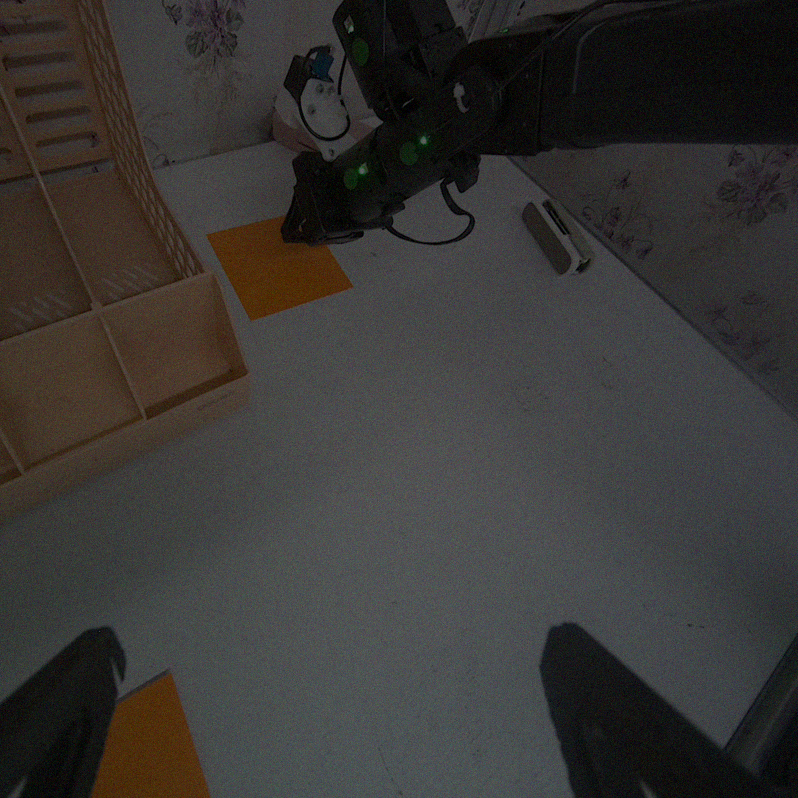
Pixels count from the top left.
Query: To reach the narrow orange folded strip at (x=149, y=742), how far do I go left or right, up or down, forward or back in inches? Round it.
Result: left 4, down 8 and forward 4
